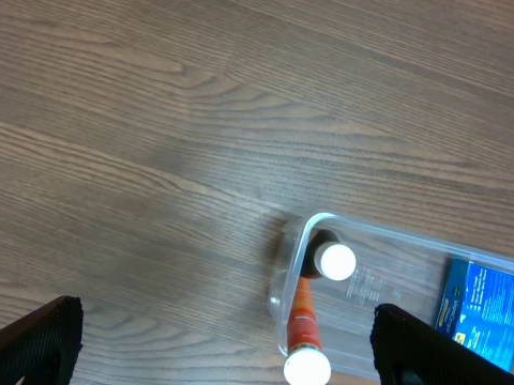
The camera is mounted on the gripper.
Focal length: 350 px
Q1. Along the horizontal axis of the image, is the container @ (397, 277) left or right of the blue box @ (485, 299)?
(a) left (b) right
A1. a

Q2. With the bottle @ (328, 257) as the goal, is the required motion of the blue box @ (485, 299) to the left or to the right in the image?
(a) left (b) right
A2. a

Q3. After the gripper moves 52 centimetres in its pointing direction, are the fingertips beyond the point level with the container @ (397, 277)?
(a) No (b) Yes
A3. b

